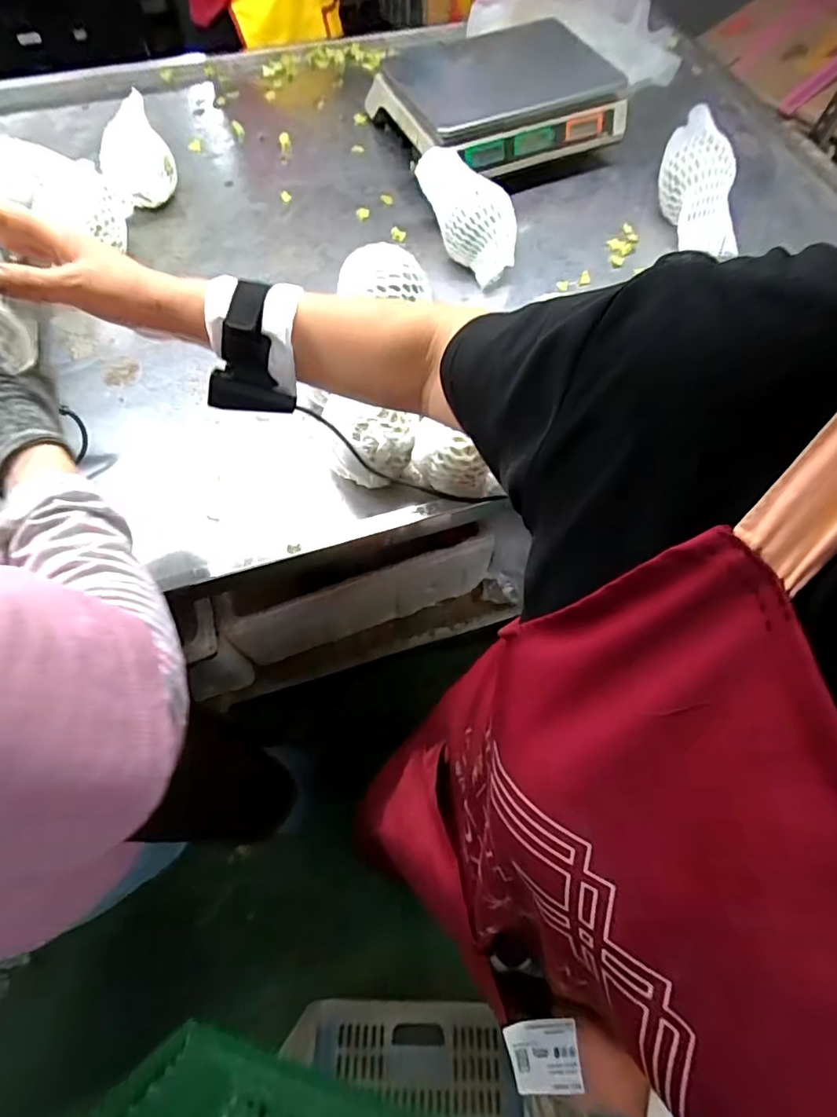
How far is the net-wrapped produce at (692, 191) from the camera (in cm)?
81.8
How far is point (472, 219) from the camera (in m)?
0.730
